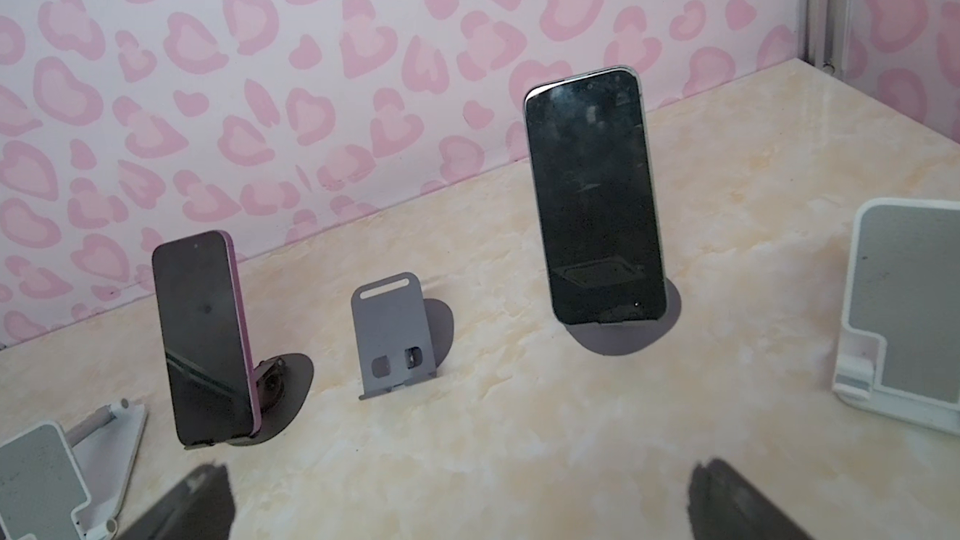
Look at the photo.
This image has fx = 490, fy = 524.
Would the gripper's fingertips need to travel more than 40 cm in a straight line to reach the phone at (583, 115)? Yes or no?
no
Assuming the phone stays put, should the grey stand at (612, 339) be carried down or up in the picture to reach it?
up
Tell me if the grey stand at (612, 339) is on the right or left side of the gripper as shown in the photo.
right
